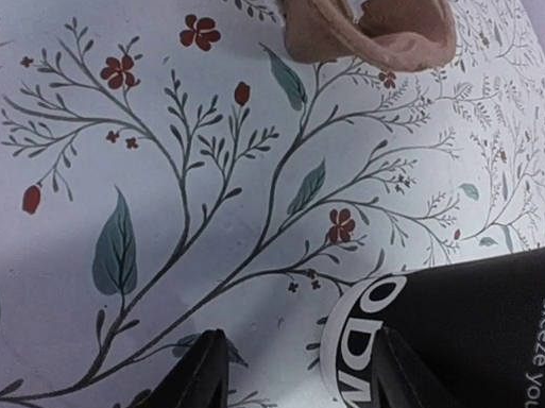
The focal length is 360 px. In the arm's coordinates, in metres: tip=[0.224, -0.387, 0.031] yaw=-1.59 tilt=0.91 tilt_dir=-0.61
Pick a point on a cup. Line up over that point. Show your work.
Cup: at (530, 336)
Spot straight below the gripper: (253, 331)
Error right in the image ≈ 0.020 m
Error up in the image ≈ 0.005 m
Image right, in the arm's axes = (cos(yaw), sin(yaw)) = (cos(-1.59), sin(-1.59)) = (-0.019, -1.000)
Image up, in the arm's axes = (-sin(yaw), cos(yaw)) = (1.000, -0.019)
Move = error right * image right + error up * image up = 0.020 * (-0.019, -1.000) + 0.005 * (1.000, -0.019) = (0.005, -0.020) m
New position = tip + move = (0.224, -0.387) + (0.005, -0.020) = (0.229, -0.407) m
Length of the move = sqrt(0.005^2 + (-0.020)^2) = 0.021 m
Lined up before the move (within 0.02 m)? 0.021 >= 0.02, so no
